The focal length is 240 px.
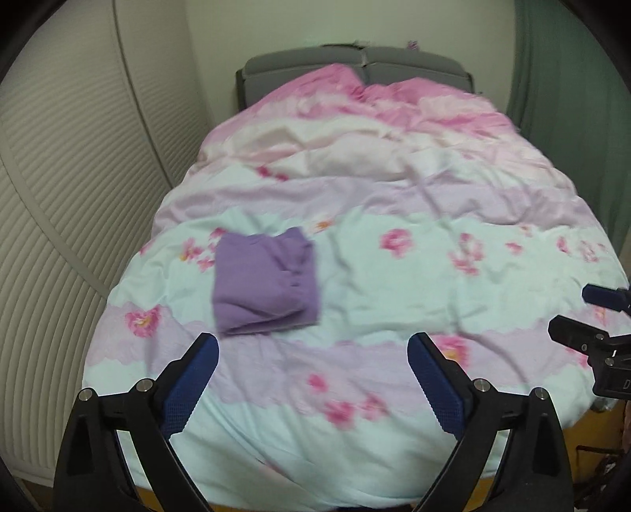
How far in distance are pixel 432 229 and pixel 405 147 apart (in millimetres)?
236

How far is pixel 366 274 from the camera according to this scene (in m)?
0.40

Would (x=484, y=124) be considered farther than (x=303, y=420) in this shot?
Yes

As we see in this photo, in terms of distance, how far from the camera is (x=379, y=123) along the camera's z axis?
1.882ft

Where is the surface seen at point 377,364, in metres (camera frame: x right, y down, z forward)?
(0.096, 0.144, 0.331)

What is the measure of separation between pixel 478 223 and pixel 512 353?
0.29 m

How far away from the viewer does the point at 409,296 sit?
37.1 centimetres

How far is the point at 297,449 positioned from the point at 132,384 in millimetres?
249

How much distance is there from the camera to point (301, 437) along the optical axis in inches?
10.57

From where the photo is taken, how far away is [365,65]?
1254 mm

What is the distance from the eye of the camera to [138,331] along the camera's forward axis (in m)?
0.30

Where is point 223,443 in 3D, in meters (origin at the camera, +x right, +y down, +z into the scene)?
(-0.121, 0.239, 0.249)

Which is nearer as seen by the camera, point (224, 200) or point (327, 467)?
point (327, 467)

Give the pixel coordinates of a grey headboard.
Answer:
(355, 67)

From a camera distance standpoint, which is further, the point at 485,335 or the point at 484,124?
the point at 484,124

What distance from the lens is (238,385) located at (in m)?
0.32

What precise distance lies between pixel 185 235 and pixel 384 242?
39.8 centimetres

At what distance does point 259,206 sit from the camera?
52.5 centimetres
